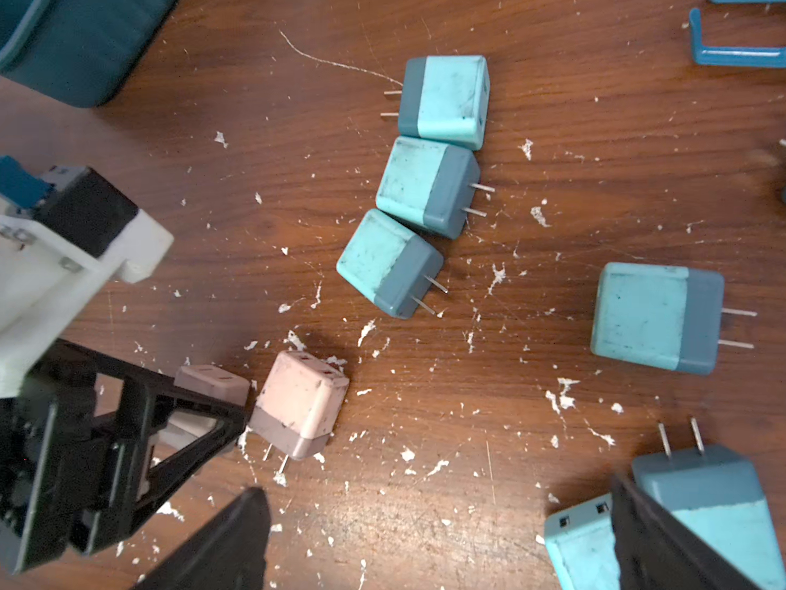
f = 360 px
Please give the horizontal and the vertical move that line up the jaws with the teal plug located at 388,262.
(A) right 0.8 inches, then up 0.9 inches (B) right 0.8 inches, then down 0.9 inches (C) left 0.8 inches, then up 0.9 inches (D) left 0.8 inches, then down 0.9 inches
(C) left 0.8 inches, then up 0.9 inches
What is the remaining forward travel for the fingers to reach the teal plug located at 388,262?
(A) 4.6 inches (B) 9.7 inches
(A) 4.6 inches
